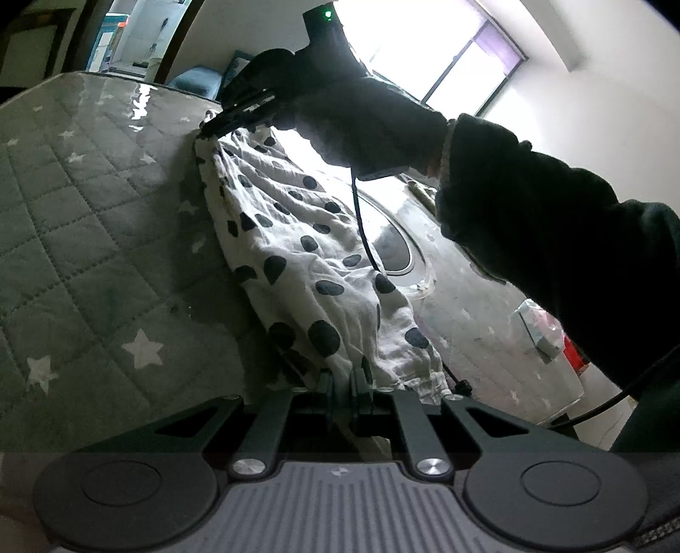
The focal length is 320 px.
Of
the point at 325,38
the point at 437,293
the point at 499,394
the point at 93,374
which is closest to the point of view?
the point at 93,374

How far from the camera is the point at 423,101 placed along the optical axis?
2.676m

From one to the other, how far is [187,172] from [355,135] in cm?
19.1

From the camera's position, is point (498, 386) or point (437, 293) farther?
point (437, 293)

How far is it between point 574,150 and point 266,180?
2823 millimetres

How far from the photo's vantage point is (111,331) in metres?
0.149

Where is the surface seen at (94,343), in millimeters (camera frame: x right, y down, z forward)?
(-139, 24, 137)

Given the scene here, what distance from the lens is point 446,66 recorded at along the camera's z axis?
95.72 inches

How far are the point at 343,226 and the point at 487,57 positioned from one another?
3.577m

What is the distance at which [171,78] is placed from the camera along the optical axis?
1.439m

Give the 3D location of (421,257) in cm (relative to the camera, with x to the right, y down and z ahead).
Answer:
(13.1, -7.3, 50.5)

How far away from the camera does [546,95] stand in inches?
83.47

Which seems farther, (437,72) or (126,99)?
(437,72)

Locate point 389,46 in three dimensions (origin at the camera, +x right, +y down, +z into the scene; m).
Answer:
(0.449, -2.401, 2.239)

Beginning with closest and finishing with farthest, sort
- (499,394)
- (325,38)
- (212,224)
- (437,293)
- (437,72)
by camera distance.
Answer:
1. (325,38)
2. (212,224)
3. (499,394)
4. (437,293)
5. (437,72)

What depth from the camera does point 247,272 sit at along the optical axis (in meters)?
0.219

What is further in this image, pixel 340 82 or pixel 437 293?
pixel 437 293

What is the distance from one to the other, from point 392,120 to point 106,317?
0.837ft

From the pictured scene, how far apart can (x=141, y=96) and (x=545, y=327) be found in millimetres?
869

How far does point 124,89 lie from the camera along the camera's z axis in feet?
1.232

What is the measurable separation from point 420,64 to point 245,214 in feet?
10.631

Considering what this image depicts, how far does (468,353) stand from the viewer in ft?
1.190

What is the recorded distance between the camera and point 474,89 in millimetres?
2648
